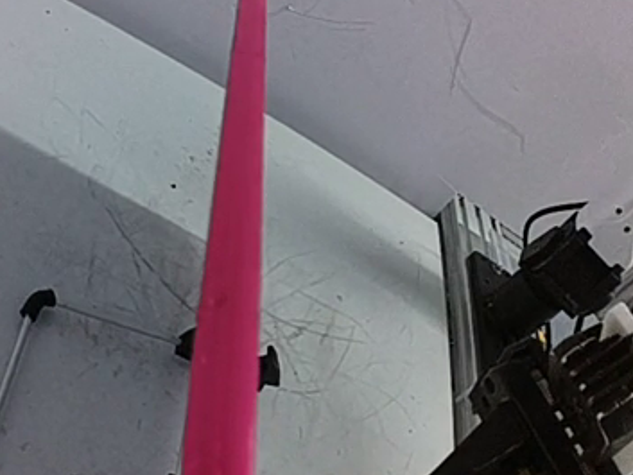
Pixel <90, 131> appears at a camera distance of 484 mm.
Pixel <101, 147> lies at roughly 480 mm from the camera.
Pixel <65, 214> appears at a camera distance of 410 mm.
